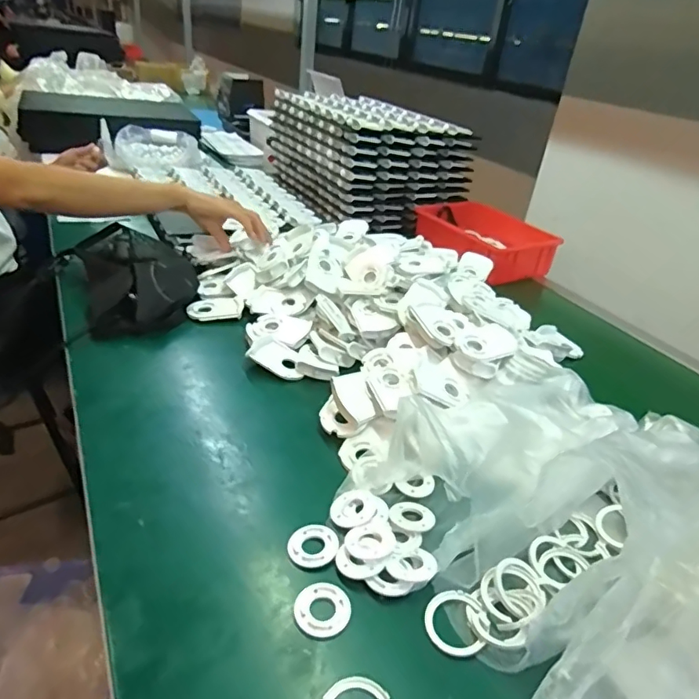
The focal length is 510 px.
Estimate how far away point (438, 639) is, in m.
0.416
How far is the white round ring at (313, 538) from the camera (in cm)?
46.2
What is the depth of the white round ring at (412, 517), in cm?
50.1
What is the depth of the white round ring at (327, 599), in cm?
41.2
